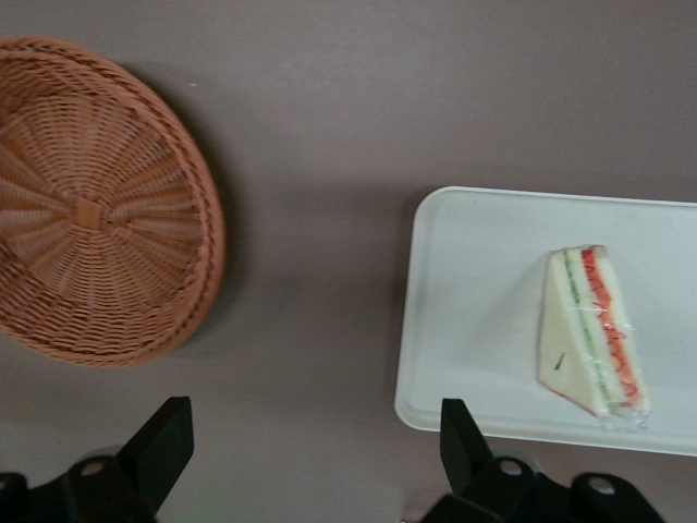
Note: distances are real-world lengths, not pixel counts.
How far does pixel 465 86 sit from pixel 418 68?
0.043 m

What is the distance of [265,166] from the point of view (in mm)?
392

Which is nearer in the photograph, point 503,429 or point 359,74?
point 359,74

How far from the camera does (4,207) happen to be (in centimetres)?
41.7

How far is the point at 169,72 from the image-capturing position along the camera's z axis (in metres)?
0.371

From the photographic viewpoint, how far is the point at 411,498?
510mm

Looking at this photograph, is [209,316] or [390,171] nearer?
[390,171]

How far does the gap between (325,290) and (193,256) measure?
0.437 feet

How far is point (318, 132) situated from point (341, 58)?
0.210ft

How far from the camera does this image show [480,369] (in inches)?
17.41

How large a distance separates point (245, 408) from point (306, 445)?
0.277 ft

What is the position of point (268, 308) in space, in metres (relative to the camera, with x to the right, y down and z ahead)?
(-0.087, 0.043, 0.441)

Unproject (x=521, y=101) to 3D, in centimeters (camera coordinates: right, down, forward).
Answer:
(14.4, -14.0, 35.7)

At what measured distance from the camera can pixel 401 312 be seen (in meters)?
0.430

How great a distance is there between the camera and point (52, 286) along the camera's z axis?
44.0cm

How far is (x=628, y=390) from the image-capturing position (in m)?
0.309

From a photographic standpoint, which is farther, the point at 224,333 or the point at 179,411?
the point at 224,333

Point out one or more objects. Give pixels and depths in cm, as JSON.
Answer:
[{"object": "tray", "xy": [468, 316], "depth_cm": 42.4}, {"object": "basket", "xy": [99, 208], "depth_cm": 40.5}]
